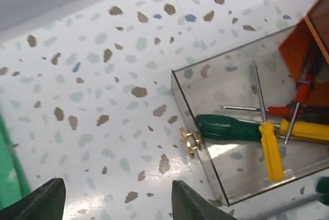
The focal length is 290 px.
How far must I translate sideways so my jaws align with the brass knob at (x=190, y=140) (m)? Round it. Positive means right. 0.08
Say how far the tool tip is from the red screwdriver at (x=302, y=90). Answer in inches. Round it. 12
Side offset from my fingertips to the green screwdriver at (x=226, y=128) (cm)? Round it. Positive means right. 12
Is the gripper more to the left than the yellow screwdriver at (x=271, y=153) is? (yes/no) yes
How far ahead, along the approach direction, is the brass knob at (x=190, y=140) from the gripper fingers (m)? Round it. 0.14
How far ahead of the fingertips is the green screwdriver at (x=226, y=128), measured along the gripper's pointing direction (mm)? 156
